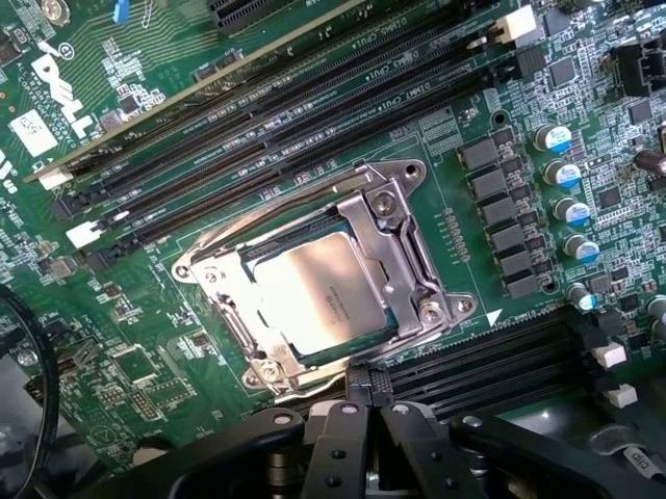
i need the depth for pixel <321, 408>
About 11.5 cm from the camera.

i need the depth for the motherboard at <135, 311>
About 16.6 cm from the camera.

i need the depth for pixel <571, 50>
About 12.2 cm from the camera.

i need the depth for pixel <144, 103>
About 13.5 cm from the camera.

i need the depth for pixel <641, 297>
About 15.1 cm from the camera.

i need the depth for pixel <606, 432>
About 15.4 cm from the camera.

